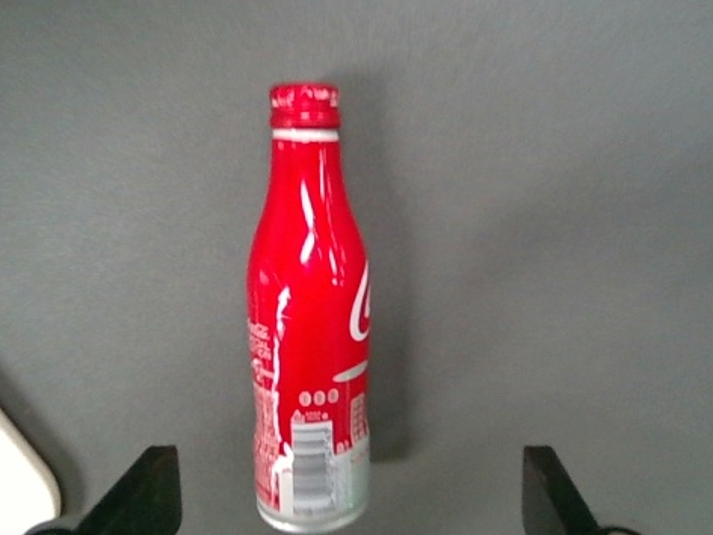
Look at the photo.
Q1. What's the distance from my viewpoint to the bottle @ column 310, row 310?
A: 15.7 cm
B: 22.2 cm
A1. B

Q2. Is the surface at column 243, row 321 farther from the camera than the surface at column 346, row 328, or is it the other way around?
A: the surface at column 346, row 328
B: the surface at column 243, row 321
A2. B

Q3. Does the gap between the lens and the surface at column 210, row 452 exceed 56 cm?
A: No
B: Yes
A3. A

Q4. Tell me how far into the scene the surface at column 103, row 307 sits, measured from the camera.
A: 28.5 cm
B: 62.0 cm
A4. A

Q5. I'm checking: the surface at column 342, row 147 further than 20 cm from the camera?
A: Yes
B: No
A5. A

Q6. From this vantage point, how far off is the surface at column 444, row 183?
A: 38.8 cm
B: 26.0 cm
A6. B

